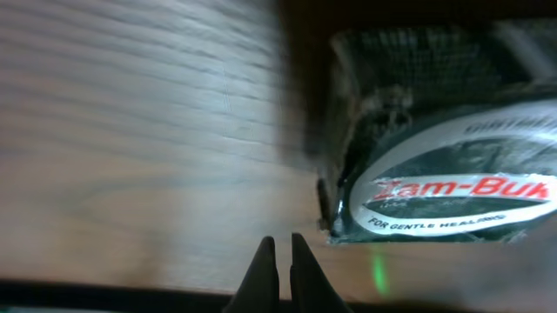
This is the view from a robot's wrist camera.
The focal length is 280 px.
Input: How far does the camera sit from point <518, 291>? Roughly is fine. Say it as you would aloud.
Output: Twenty-three centimetres
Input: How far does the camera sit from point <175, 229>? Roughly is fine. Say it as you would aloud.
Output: Fifteen centimetres
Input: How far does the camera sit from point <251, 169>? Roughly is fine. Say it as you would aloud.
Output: Eleven centimetres
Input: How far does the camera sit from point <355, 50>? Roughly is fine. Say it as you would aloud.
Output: Six centimetres
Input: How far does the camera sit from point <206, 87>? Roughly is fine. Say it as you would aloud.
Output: Eight centimetres
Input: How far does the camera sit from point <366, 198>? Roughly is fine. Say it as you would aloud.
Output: Eight centimetres
